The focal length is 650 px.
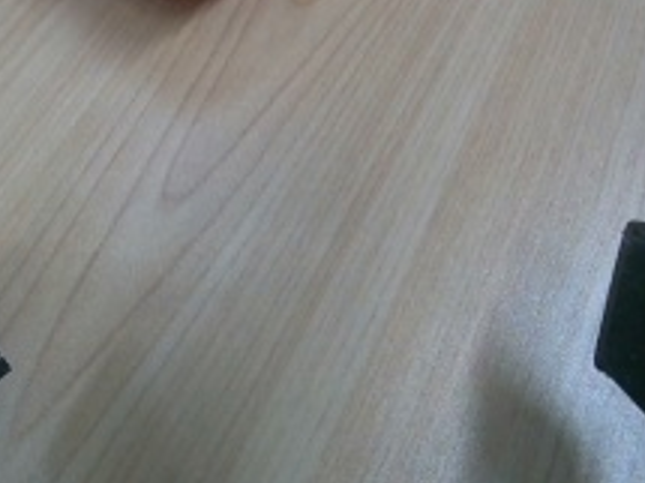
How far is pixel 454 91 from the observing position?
0.142 m

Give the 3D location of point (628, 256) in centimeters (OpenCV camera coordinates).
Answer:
(3.9, 0.2, 9.0)

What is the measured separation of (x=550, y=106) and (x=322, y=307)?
6.6 cm

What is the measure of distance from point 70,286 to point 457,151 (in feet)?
0.264

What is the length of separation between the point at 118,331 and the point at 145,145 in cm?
4.1

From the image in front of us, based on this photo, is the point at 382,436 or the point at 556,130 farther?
the point at 556,130

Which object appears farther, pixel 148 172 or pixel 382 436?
pixel 148 172

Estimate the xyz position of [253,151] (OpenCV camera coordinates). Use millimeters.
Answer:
(-14, -19, 133)

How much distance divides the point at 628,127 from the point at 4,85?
5.26 inches

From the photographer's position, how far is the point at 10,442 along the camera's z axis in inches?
4.11

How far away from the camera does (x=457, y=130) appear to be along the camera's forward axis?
138 mm

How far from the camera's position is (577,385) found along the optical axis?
11.5 centimetres

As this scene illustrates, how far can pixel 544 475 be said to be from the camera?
0.108m

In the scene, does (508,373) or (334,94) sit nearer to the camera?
(508,373)

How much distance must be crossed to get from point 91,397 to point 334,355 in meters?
0.043

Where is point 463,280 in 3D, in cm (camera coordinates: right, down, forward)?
(2.5, 0.7, 12.2)

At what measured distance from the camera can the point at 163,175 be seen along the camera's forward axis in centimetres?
12.9

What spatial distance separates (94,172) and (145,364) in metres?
0.043

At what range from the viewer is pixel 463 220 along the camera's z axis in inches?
5.05

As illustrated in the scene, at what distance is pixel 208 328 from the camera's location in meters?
0.115

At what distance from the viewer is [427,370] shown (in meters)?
0.115
